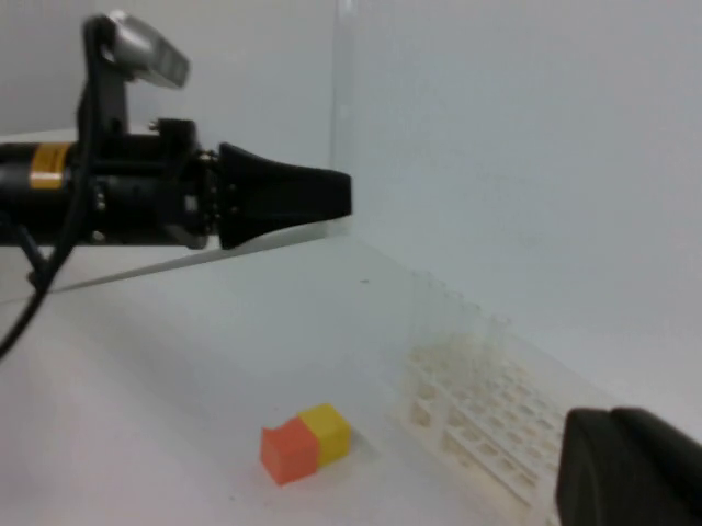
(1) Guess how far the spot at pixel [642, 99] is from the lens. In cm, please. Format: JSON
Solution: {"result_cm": 54.0}
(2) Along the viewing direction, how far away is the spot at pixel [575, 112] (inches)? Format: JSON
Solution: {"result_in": 23.3}
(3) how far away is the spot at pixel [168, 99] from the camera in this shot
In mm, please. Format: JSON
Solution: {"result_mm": 1127}
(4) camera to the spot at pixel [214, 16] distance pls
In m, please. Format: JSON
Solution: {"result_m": 0.953}
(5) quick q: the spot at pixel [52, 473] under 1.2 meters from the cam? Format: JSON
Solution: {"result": true}
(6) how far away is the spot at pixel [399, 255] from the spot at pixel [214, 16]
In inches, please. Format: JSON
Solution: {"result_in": 17.4}
